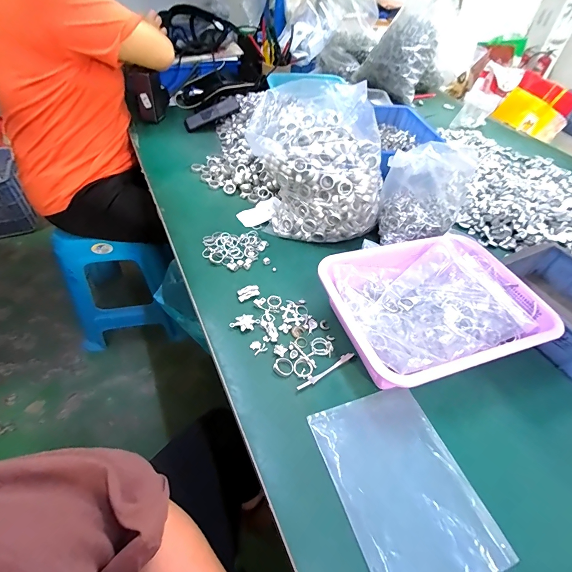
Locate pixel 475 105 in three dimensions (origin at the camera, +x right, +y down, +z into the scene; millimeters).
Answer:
(612, -584, 1071)

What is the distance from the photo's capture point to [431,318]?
1.591 feet

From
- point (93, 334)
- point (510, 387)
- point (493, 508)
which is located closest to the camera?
point (493, 508)

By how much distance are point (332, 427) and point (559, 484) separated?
0.875 feet

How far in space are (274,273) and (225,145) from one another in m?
0.462

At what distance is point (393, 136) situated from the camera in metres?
0.891

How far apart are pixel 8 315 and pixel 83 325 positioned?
399 mm

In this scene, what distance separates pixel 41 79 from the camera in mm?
727

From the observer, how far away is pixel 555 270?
0.596 m

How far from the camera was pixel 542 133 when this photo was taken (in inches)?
65.94

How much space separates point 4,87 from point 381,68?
110.6cm

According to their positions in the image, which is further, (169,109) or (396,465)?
(169,109)

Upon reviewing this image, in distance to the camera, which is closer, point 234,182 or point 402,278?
point 402,278

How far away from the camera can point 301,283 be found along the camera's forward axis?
567mm

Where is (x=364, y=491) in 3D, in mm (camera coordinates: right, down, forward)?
(86, 225, 362)

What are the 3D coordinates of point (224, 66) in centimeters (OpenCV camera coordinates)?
(-20.1, -71.3, 107.3)

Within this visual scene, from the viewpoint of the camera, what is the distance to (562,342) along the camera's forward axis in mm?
477

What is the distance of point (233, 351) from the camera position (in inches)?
18.43

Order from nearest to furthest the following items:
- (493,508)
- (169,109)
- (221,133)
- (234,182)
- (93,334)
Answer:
(493,508), (234,182), (221,133), (169,109), (93,334)

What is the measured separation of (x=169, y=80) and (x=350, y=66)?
687 millimetres

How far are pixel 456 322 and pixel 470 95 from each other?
986 mm

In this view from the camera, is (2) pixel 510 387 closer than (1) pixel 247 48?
Yes

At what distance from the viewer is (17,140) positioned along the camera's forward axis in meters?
0.798
